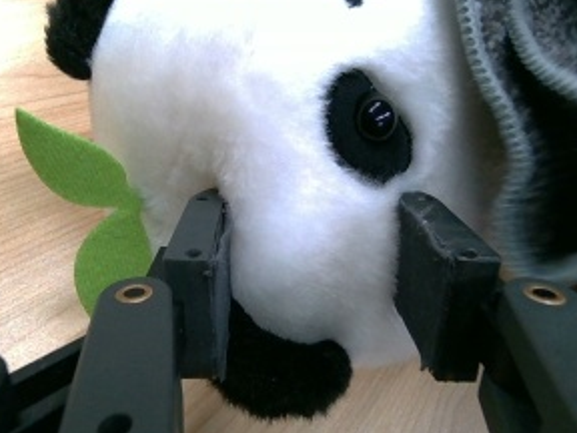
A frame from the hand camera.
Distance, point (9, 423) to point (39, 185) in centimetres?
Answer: approx 11.2 cm
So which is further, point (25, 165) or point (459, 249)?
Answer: Probably point (25, 165).
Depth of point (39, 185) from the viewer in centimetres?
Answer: The camera is 14.9 cm from point (39, 185).
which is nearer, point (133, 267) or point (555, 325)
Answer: The nearer one is point (555, 325).
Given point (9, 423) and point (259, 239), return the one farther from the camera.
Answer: Point (259, 239) is the more distant one.
